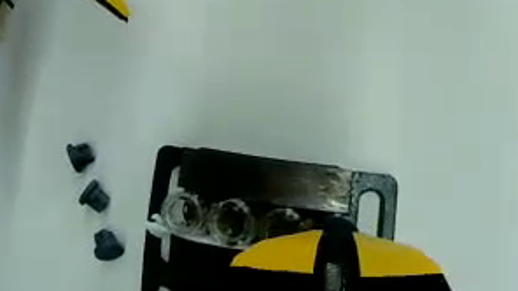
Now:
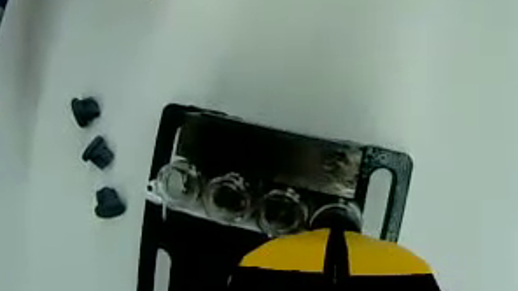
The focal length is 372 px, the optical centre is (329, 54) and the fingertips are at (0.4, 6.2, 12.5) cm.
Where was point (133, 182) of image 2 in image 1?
[131, 224]
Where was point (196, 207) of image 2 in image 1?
[200, 235]
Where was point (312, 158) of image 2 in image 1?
[305, 180]
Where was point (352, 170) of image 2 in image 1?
[344, 187]
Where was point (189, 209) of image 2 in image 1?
[193, 236]
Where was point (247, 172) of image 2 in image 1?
[247, 197]
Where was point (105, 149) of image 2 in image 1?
[102, 193]
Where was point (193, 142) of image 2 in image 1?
[190, 175]
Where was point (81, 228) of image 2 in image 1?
[79, 270]
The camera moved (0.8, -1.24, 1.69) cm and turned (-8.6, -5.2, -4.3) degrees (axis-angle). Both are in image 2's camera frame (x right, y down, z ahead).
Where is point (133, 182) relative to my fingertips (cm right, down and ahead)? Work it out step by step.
Match in image 1: (131, 224)
Lens distortion: too large to triangulate
Depth ~ 18.4 cm
Right of the camera ~ -11.3 cm
Down from the camera ~ 7.4 cm
Offset = (right, down, depth) - fingertips = (-11.3, 7.4, 18.4) - (0.4, 6.2, 12.5) = (-11.7, 1.2, 5.9) cm
Is that point where the fingertips would close? no
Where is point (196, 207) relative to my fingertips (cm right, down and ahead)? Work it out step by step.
Match in image 1: (200, 235)
Lens distortion: too large to triangulate
Depth ~ 13.6 cm
Right of the camera ~ -5.4 cm
Down from the camera ~ 6.2 cm
Offset = (right, down, depth) - fingertips = (-5.4, 6.2, 13.6) - (0.4, 6.2, 12.5) = (-5.8, 0.0, 1.1) cm
Is that point where the fingertips would close? no
